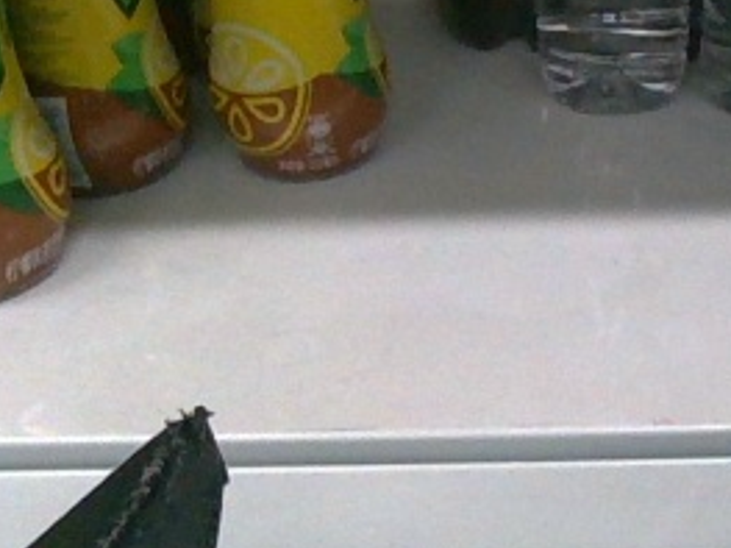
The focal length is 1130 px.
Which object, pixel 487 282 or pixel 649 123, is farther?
pixel 649 123

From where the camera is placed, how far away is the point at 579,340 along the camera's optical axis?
33.0 cm

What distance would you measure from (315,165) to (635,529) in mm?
186

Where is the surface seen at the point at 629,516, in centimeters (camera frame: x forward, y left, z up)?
(29.6, -7.1, -6.5)

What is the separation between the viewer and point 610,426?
29.8 cm

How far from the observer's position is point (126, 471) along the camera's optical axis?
0.094 meters

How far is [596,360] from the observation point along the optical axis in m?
0.322

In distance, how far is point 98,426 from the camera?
0.323 meters

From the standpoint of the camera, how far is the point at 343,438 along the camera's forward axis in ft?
1.014

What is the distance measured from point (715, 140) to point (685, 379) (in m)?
0.152

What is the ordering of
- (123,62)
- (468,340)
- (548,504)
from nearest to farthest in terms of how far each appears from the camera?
(548,504)
(468,340)
(123,62)

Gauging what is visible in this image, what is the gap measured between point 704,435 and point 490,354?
6.8 centimetres

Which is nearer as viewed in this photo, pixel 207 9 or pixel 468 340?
pixel 468 340

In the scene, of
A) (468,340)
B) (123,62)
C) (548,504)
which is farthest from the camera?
(123,62)

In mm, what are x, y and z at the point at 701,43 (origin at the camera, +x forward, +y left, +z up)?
(448, -140, 96)

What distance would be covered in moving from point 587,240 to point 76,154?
0.591ft

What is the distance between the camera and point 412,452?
30.8 cm

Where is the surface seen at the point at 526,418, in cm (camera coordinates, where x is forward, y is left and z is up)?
(30.5, -4.4, -4.0)

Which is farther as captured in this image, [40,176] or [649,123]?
[649,123]

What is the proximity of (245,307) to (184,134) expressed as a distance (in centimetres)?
10.1

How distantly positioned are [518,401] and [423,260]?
79 millimetres

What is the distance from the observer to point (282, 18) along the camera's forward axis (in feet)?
1.267

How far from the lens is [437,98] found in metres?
0.478
